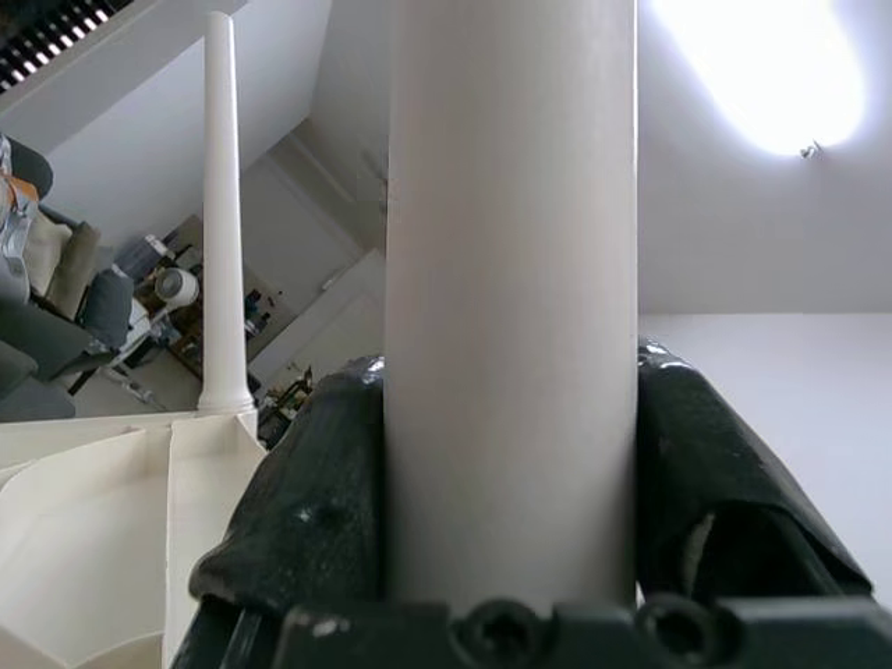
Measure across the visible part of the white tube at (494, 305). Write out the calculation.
Actual span ~ 3.1 cm
Edges: (386, 305), (636, 305)
Apparent span = 636 - 386 = 250 px
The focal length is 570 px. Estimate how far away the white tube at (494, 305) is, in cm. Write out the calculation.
Distance from the camera = focal length * actual span / apparent span = 570 * 3.1 / 250 = 7.1 cm
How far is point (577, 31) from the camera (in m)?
0.066
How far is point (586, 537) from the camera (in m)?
0.066
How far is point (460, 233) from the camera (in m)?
0.066
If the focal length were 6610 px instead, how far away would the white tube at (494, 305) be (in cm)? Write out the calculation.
Distance from the camera = focal length * actual span / apparent span = 6610 * 3.1 / 250 = 82.0 cm
